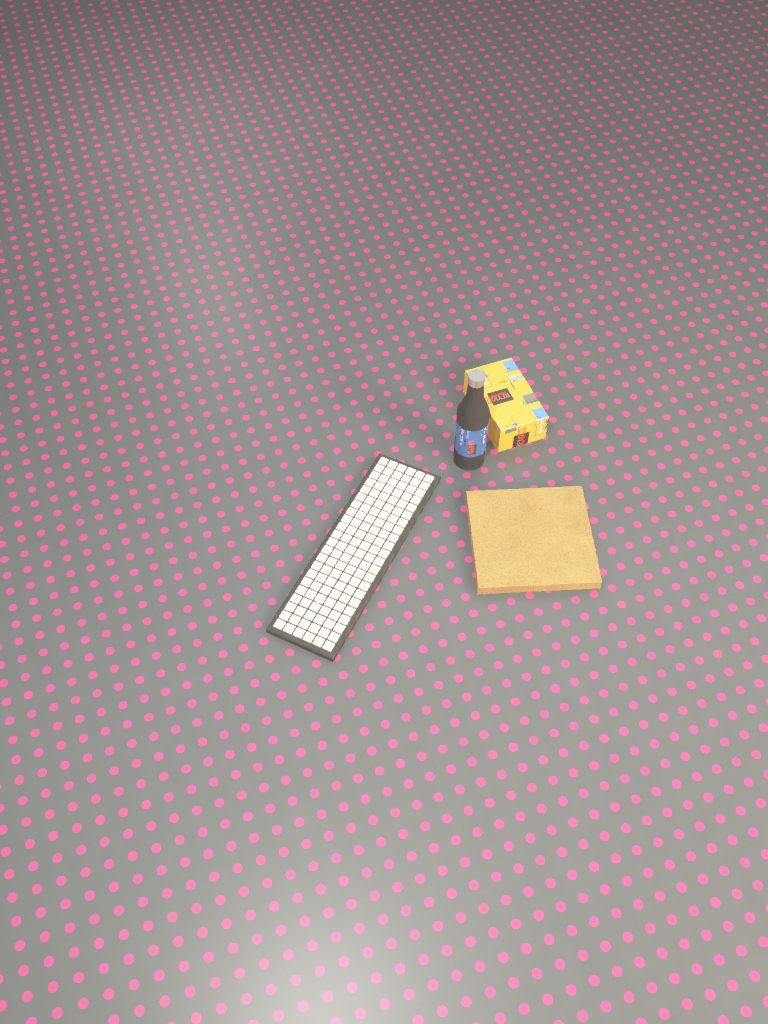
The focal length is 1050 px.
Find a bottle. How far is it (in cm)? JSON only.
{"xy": [472, 424], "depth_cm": 190.7}
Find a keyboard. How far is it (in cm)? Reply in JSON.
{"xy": [353, 558], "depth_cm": 187.7}
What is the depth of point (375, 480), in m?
1.985
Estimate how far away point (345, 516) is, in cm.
193.1
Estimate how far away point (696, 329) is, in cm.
224.0
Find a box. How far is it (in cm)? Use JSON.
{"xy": [511, 406], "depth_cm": 202.8}
